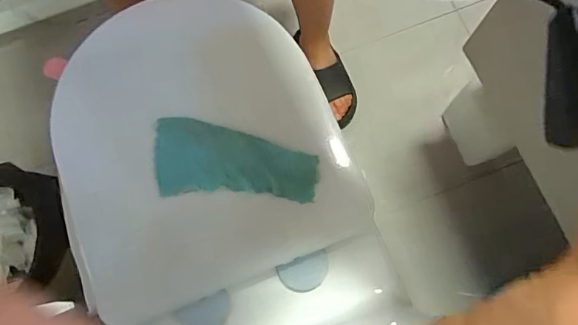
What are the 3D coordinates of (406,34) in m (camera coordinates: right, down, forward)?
(0.296, -0.322, 1.089)

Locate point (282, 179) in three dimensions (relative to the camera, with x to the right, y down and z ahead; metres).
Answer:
(-0.008, 0.020, 0.533)

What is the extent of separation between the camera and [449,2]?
3.395 ft

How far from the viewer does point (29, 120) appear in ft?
3.674

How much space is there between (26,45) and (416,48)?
101.0cm

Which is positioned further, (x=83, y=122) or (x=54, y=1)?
(x=54, y=1)

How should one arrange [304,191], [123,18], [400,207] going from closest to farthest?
[304,191] < [123,18] < [400,207]

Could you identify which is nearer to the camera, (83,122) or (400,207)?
(83,122)

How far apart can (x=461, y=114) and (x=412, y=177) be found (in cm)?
21.1

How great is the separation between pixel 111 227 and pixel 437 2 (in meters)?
0.899

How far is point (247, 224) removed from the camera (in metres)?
0.576

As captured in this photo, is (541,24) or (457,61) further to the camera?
(457,61)

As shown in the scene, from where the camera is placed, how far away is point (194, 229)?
0.583 m

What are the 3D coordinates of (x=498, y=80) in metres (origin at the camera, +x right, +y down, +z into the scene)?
(0.311, -0.121, 0.643)

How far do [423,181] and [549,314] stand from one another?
90.7cm

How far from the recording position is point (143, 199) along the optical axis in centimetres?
57.6

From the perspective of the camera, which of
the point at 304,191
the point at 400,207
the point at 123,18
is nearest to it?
the point at 304,191

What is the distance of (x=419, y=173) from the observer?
1057 mm

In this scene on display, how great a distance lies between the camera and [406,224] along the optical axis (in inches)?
40.42

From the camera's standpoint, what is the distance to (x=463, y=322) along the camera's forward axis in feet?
0.707

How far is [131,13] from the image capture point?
58.4 centimetres

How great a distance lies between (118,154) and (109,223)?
0.298 ft
